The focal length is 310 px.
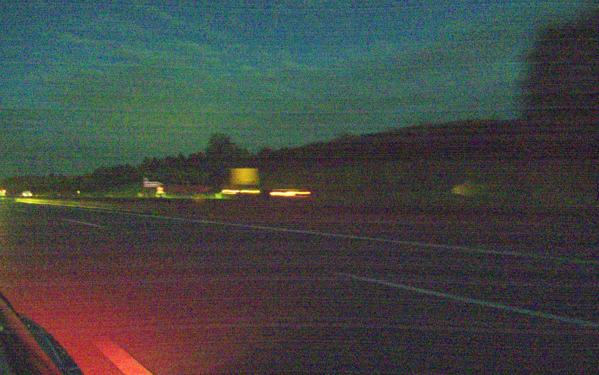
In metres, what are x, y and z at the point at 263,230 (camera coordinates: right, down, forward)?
(-1.16, 1.56, 11.46)

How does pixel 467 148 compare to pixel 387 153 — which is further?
pixel 387 153

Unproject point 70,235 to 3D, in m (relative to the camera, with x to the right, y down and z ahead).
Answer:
(-7.82, 1.67, 10.87)

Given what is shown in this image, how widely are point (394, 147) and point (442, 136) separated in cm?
684

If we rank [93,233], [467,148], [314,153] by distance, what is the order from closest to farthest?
[93,233] < [467,148] < [314,153]

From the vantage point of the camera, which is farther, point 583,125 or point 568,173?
point 568,173

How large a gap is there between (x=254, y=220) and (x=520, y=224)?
381 inches

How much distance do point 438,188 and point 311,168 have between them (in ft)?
72.8

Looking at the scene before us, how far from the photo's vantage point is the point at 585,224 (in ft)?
22.7

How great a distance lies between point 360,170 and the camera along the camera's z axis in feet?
135

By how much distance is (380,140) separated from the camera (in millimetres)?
43693

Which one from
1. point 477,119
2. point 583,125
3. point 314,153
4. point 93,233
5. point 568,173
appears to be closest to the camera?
point 93,233

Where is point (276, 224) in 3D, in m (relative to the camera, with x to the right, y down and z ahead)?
(-0.78, 1.54, 13.01)

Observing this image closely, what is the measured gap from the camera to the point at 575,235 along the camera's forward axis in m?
6.99

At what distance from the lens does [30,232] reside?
1213 cm

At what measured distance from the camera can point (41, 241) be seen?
32.0ft

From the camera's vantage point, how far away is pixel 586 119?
25.7 meters

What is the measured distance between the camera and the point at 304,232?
10600 mm

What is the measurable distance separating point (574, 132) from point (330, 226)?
26671 millimetres

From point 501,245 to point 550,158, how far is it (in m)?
27.7

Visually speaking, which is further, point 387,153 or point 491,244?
point 387,153

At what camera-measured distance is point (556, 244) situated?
7.10 meters

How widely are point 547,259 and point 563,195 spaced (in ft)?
78.8
